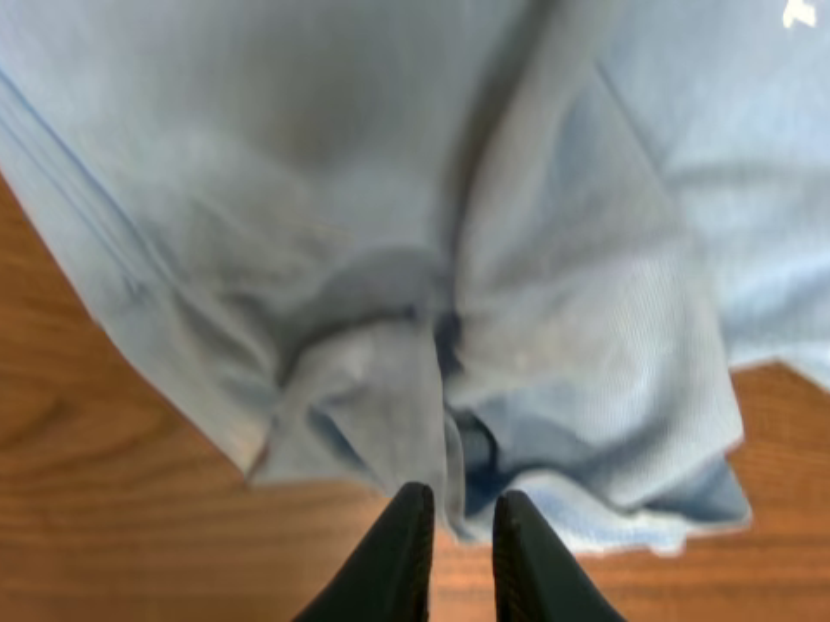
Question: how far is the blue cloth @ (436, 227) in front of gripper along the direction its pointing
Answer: approximately 73 mm

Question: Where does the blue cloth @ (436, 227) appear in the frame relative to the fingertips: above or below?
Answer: above

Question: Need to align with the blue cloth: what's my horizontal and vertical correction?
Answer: left 8 mm; up 27 mm

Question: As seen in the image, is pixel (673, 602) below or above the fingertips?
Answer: below

